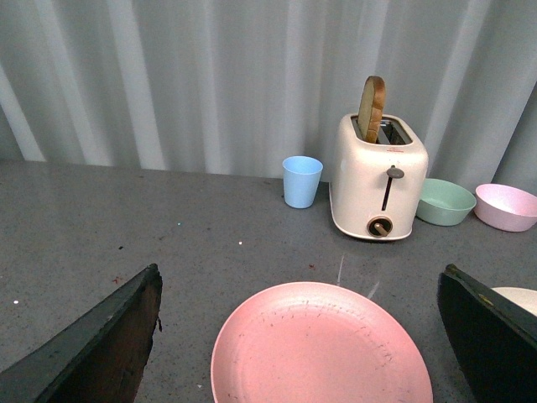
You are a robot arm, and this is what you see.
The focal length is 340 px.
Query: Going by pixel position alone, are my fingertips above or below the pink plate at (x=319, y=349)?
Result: above
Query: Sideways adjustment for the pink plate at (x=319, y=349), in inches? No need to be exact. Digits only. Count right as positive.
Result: 2
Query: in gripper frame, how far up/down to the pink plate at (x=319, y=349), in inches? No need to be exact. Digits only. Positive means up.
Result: -11
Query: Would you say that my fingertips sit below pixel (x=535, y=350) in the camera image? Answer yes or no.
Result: no
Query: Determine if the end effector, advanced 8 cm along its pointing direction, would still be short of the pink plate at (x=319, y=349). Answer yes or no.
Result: yes
